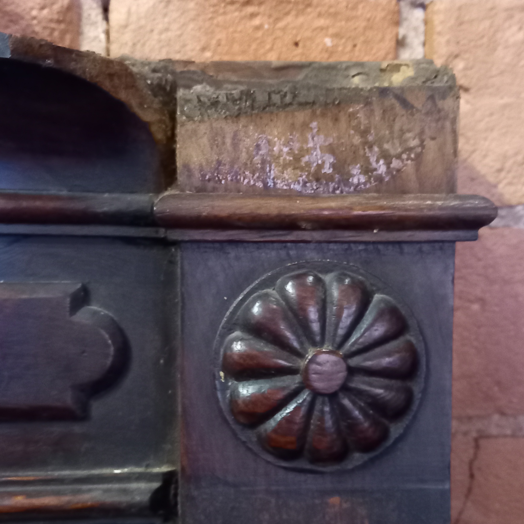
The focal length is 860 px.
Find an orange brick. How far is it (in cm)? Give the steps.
Position in the image: (249, 21)
Endpoints: (110, 17), (398, 27)
Size in pixels = sqrt((398 - 110)^2 + (27 - 17)^2) = 288 px
Actual size: about 11.0 cm
Depth = focal length * actual size / size in pixels = 860 * 11.0 / 288 = 32.8 cm
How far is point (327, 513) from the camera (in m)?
0.241
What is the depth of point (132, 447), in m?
0.247
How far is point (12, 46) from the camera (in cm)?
20.2
